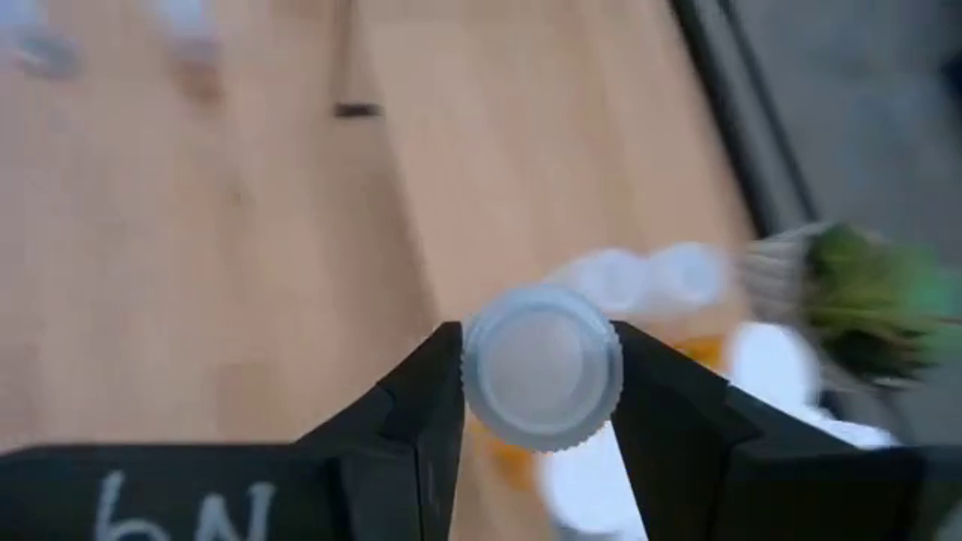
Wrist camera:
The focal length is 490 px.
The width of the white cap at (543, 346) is 1.2 inches.
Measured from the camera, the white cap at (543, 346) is 3.8 inches away.
